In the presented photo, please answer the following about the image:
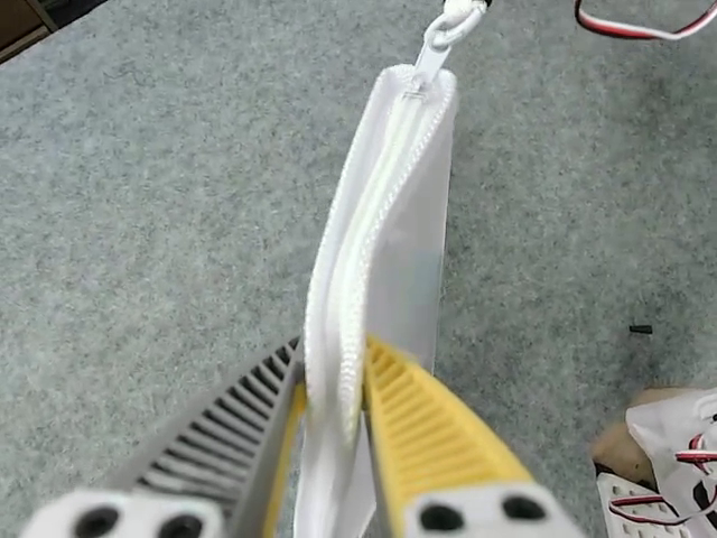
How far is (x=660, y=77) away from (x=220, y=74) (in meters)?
0.370

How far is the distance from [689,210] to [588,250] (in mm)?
88

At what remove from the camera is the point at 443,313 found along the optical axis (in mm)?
358

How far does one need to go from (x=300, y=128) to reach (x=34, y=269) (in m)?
0.228

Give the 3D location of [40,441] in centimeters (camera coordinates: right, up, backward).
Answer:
(-19.9, -11.7, -33.3)

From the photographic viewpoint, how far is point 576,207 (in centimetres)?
38.5

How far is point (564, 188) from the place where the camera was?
0.391 metres

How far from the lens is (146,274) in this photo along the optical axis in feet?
1.221

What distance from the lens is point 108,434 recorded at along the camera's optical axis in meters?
0.333

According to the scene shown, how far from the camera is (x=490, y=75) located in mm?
426

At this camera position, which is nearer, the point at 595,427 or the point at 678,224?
the point at 595,427

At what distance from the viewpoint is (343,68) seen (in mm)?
433

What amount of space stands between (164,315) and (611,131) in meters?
0.373

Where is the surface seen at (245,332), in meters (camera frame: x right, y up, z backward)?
(-0.070, -0.049, -0.355)

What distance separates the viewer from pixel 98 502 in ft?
0.237

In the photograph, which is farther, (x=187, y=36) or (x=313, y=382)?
(x=187, y=36)

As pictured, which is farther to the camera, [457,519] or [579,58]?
[579,58]

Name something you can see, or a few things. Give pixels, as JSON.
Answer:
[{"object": "zipper", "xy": [374, 224]}]
